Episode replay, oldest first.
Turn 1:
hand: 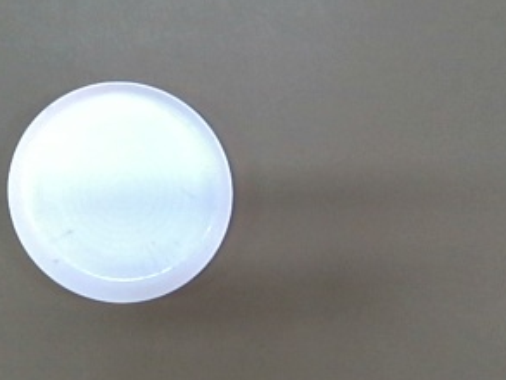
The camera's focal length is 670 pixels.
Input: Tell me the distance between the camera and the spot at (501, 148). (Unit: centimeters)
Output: It's about 58.0 centimeters away.
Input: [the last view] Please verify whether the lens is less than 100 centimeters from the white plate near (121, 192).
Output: Yes.
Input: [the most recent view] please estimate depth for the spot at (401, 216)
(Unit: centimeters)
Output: I'd estimate 58.3 centimeters.
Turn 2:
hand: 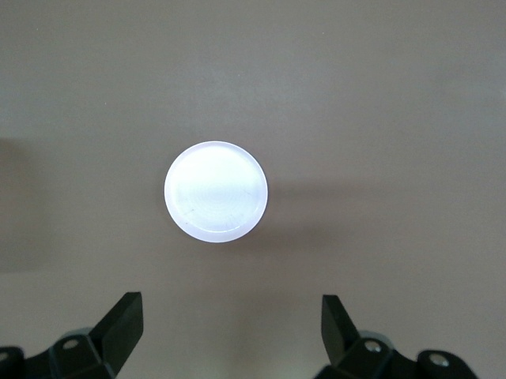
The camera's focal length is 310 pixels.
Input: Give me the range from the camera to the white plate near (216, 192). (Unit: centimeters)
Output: Around 56.4 centimeters.
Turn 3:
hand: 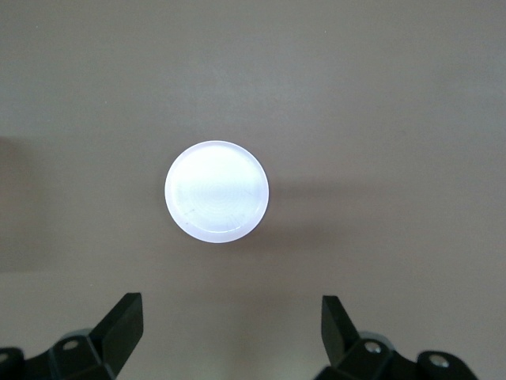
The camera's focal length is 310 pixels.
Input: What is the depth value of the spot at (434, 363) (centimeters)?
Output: 9.4 centimeters.
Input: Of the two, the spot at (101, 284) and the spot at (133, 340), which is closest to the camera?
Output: The spot at (133, 340), I think.
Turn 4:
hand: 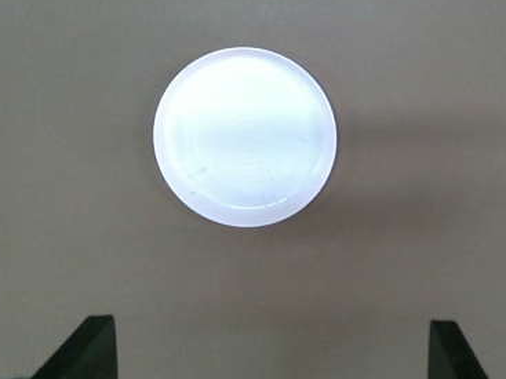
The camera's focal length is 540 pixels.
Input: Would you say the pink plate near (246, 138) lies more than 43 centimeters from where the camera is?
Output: Yes.
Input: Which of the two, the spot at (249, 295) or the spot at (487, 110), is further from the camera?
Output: The farther one is the spot at (249, 295).
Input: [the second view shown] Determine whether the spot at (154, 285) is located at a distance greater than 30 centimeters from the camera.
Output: Yes.
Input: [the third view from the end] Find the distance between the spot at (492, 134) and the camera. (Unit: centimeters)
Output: Somewhere near 54.8 centimeters.
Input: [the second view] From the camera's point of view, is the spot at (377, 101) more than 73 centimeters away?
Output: No.
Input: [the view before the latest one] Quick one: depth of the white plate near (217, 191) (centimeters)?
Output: 56.0 centimeters.
